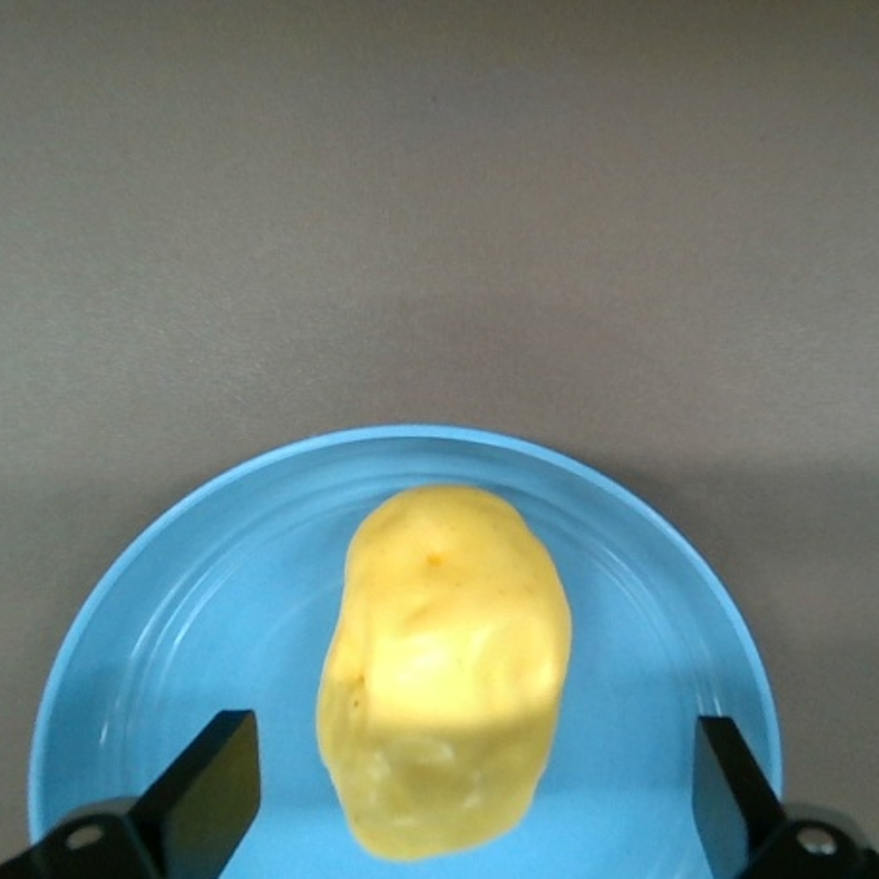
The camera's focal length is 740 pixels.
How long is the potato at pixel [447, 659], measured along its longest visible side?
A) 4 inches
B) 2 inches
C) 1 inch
A
